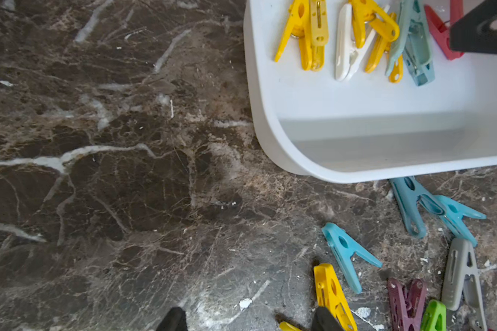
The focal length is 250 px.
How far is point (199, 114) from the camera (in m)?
0.187
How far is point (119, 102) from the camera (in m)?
0.174
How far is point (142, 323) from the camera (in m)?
0.169
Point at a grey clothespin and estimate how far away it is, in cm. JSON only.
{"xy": [462, 270], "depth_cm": 21.6}
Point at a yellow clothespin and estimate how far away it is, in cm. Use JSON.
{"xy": [329, 291], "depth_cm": 18.4}
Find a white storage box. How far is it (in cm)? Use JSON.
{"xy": [361, 129], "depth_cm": 21.4}
